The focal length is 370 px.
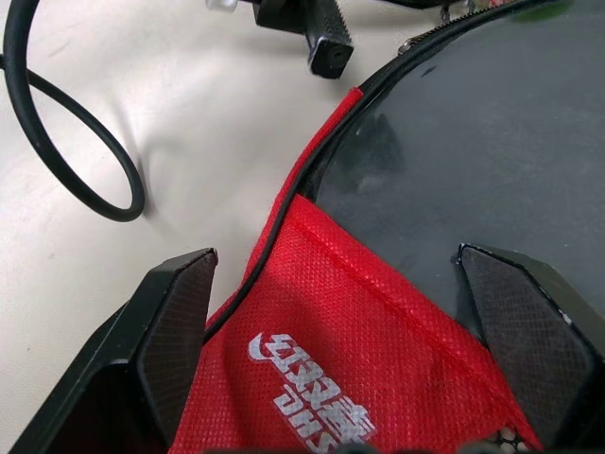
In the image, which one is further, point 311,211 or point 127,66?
point 127,66

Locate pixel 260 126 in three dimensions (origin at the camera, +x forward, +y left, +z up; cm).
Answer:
(17.4, 1.7, 4.7)

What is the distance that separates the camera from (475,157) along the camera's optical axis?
11.9 centimetres

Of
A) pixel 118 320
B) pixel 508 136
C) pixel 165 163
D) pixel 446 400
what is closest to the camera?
pixel 118 320

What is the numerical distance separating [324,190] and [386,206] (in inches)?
0.84

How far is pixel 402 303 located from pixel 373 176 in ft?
0.145

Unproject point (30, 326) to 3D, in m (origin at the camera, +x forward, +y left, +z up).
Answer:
(0.143, 0.104, -0.039)

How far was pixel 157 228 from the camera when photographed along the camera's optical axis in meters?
0.157

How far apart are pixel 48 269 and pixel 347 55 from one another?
152mm

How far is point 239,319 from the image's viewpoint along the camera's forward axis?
0.366 feet

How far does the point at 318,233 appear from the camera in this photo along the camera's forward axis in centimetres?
11.3

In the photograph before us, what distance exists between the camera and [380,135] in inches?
5.07

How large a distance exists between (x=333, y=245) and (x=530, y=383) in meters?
0.058

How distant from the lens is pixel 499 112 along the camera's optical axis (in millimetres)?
125

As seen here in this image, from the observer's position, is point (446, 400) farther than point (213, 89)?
No

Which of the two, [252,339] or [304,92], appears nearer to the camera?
[252,339]

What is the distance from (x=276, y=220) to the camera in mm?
118

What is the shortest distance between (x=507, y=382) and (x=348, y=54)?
0.407 feet

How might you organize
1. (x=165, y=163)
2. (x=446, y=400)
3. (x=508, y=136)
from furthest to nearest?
1. (x=165, y=163)
2. (x=508, y=136)
3. (x=446, y=400)

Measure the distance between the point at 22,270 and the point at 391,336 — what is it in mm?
155

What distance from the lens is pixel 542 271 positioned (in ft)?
0.249

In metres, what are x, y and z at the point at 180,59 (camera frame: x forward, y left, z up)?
(0.209, 0.066, 0.095)

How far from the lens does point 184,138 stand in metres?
0.179
